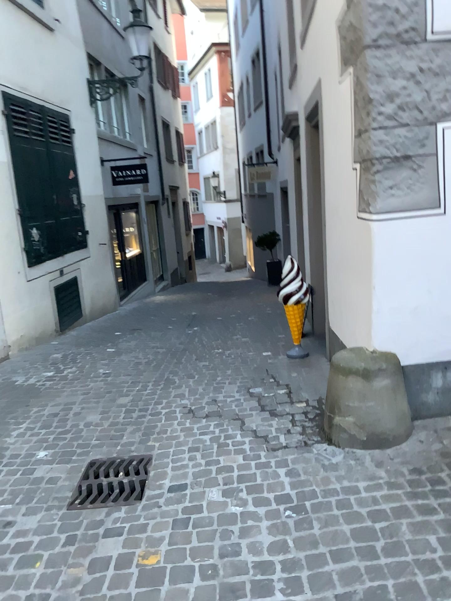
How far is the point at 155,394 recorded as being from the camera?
382cm

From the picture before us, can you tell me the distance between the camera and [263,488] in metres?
2.34

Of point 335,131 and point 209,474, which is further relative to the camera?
point 335,131

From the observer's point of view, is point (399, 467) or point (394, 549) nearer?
point (394, 549)

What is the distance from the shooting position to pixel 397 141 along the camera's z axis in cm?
258

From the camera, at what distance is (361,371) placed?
103 inches

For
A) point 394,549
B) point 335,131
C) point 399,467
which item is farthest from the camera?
point 335,131

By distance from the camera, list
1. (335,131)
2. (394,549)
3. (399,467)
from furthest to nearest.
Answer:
1. (335,131)
2. (399,467)
3. (394,549)

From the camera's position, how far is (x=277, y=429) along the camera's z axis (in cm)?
296

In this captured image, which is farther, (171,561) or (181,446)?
(181,446)

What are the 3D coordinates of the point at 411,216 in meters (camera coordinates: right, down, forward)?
(0.98, -0.41, 2.63)

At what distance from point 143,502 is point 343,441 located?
3.50 ft

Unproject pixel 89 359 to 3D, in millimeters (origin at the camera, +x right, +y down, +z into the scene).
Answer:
(-1334, 645, 4945)

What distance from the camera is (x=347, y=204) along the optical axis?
3.21 meters

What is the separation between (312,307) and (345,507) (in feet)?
9.26

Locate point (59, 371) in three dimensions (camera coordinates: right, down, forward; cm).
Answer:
(-153, 71, 463)

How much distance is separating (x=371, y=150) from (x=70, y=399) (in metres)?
2.80

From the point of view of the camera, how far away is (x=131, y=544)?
2.08m

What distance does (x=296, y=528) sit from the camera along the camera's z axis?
2.02 metres

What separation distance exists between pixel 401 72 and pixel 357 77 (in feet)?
0.75

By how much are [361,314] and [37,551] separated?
1965mm

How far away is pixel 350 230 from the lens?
3.16 meters

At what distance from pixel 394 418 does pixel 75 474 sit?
174cm
